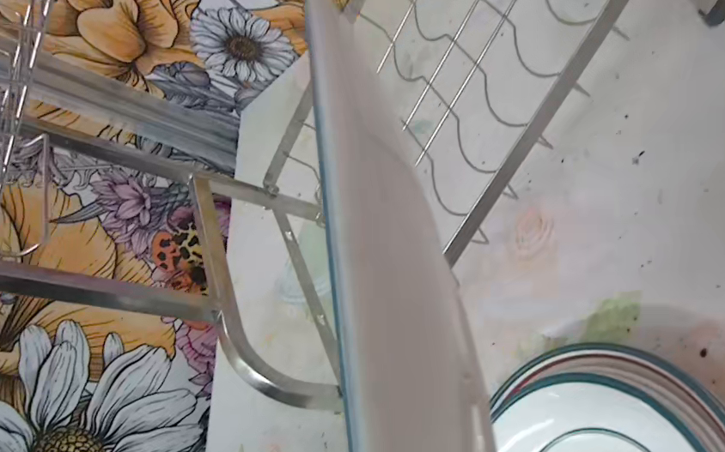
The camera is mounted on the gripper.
The point at (57, 121) has a depth from the camera of 0.865 m.
Given the point at (239, 77) and the point at (590, 333), the farther one from the lens is the point at (239, 77).
distance from the point at (239, 77) to the point at (563, 292) is roughly 0.619 m
A straight line from the point at (672, 15) to the point at (57, 121) would be 0.772 m long.
For the point at (73, 174) versus the point at (563, 292), the deeper object is the point at (73, 174).
The photo places the point at (647, 65) at a depth of 0.343 m.
The direct distance between the point at (73, 174) and the point at (647, 65) works out to 0.738 m.
